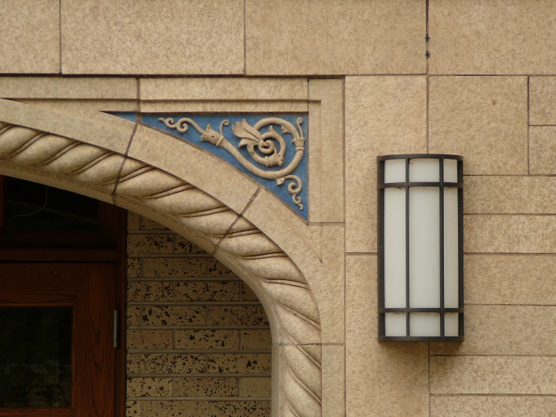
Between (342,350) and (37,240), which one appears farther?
(37,240)

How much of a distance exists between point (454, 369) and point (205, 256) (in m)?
2.67

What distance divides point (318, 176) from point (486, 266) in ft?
2.84

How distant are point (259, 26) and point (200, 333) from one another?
263 cm

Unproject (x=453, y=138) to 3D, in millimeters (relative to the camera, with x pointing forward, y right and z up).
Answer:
(7270, 804, 323)

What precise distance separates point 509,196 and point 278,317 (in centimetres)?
120

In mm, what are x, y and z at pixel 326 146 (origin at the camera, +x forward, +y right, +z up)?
(7270, 224, 285)

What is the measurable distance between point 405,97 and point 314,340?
3.90 feet

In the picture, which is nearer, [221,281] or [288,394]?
[288,394]

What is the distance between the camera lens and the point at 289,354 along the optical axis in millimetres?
7187

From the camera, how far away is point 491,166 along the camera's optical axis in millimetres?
7266

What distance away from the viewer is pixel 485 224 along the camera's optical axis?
723 cm

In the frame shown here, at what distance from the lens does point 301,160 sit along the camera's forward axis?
728 cm

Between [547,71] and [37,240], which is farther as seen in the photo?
[37,240]

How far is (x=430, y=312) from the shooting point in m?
6.85

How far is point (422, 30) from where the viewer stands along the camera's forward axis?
731cm

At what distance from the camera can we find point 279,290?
23.7 ft

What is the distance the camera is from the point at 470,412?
7.12 meters

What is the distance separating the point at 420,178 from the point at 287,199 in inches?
26.2

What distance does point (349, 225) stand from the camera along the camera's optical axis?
23.7ft

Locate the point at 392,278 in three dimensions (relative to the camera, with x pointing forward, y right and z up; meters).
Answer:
(6.95, 0.50, -0.31)
